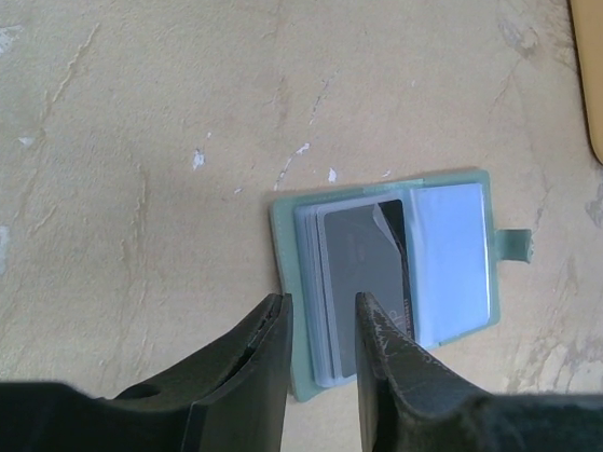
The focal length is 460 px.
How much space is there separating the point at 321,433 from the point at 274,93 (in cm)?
17.9

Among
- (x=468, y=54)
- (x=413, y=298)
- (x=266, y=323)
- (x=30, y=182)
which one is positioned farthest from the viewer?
(x=468, y=54)

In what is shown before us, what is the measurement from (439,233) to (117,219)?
0.174m

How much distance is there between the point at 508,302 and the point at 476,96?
147 millimetres

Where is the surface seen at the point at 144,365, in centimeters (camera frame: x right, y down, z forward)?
(-6.7, 5.9, 20.5)

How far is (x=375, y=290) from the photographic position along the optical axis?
243 mm

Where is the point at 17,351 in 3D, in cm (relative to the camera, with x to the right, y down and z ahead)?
(-10.5, 4.7, 18.3)

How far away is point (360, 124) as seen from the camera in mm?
254

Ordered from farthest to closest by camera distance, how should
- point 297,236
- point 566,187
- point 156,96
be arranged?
point 566,187 > point 297,236 > point 156,96

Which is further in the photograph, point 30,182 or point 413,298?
point 413,298

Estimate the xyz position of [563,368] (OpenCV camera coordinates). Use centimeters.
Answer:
(21.4, 11.7, 35.8)

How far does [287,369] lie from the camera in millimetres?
131

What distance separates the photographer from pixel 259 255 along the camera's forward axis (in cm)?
22.8

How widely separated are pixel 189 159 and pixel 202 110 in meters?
0.023

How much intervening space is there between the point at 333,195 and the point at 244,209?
0.049 m

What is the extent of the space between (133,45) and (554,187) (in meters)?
0.308

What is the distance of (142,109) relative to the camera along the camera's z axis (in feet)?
0.660

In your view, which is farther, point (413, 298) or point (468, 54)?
point (468, 54)

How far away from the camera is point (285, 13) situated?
231 mm

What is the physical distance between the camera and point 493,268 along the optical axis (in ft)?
0.976

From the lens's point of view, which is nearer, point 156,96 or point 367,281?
point 156,96

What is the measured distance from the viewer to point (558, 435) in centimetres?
2.9

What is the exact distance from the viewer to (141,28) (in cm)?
20.0
